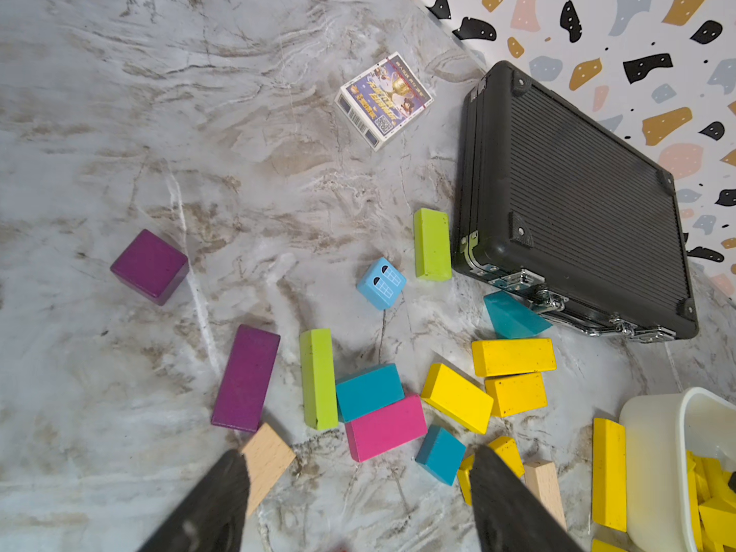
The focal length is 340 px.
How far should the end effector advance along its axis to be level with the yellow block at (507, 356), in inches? 7.3 inches
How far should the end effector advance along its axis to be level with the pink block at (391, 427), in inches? 4.5 inches
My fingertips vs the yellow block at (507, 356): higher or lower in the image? lower
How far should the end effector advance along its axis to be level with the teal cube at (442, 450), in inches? 4.6 inches
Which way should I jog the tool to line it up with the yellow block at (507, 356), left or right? right
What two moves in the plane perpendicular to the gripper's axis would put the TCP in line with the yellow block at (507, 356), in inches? right: 5.3 inches; down: 4.8 inches
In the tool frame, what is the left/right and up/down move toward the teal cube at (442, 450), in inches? right: 2.5 inches; down: 5.9 inches
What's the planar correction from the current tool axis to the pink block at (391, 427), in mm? right: 23 millimetres; down: 123 millimetres
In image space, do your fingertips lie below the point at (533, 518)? no
